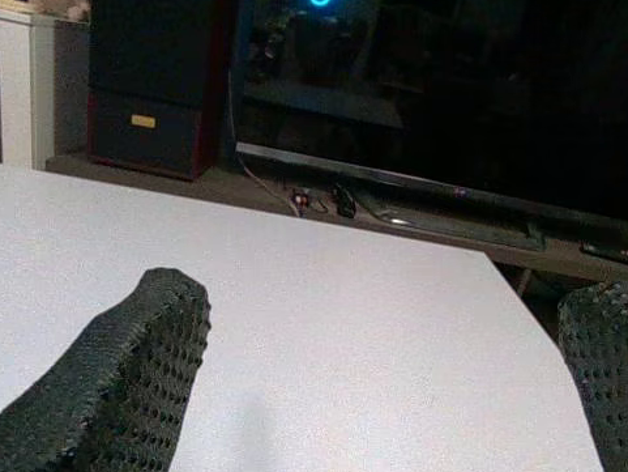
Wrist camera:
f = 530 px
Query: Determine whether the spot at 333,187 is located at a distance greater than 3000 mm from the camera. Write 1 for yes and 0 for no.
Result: 0
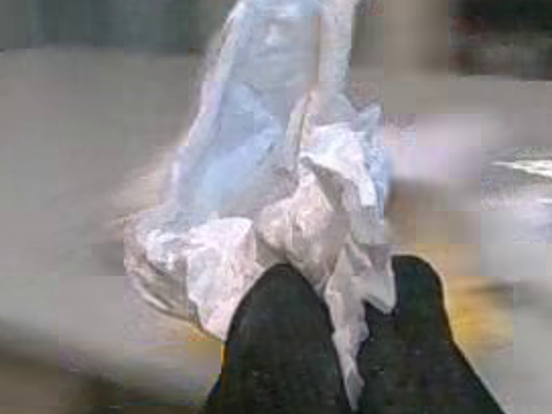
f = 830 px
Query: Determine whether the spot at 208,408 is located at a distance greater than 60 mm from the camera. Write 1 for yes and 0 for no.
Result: 1
